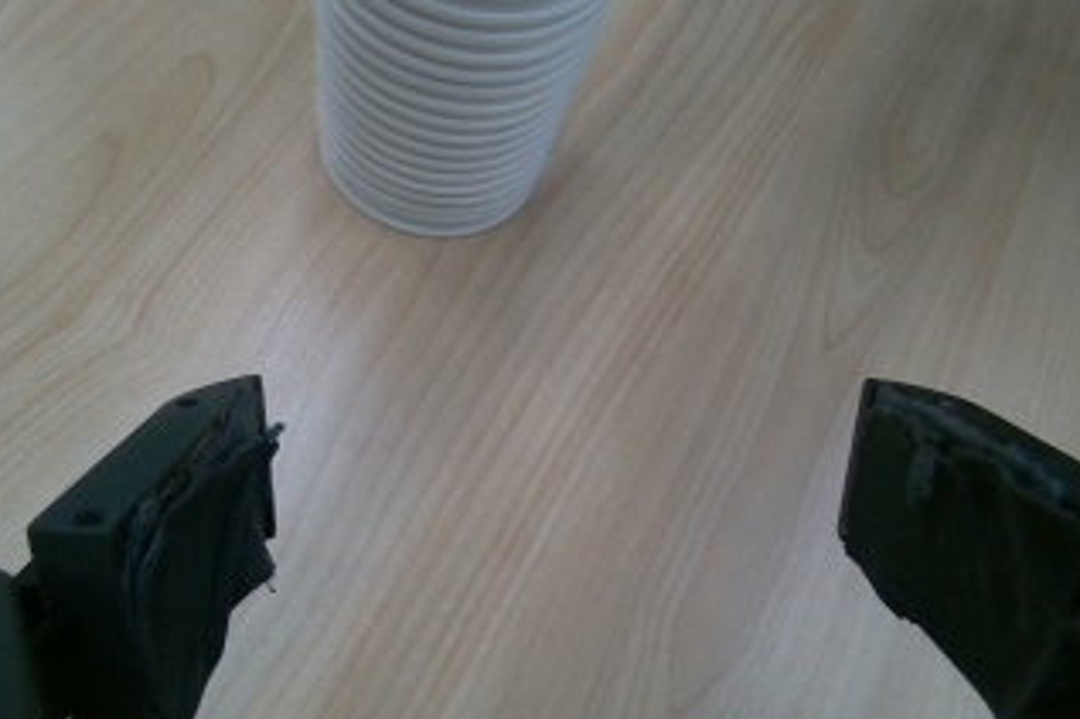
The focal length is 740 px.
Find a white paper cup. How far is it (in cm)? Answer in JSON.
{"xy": [444, 73], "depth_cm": 16.9}
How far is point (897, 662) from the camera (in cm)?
20.8
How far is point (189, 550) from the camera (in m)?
0.075
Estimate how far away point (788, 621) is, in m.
0.206
